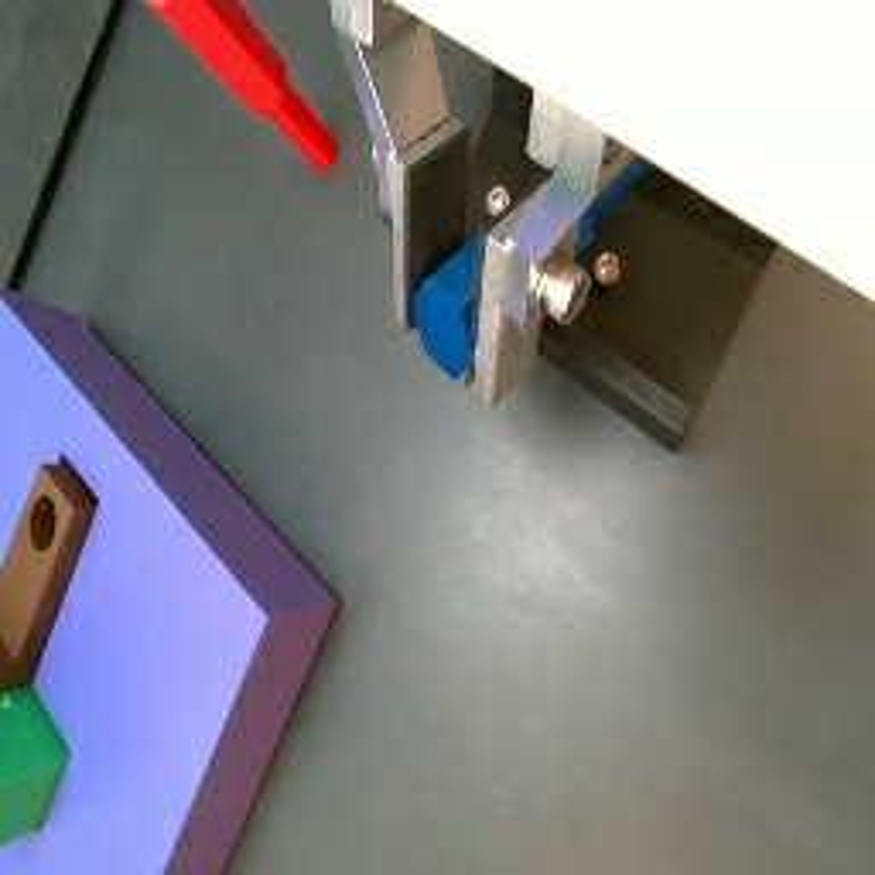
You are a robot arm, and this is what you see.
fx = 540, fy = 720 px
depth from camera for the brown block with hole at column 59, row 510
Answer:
23.3 centimetres.
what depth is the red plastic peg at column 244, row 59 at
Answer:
20.7 centimetres.
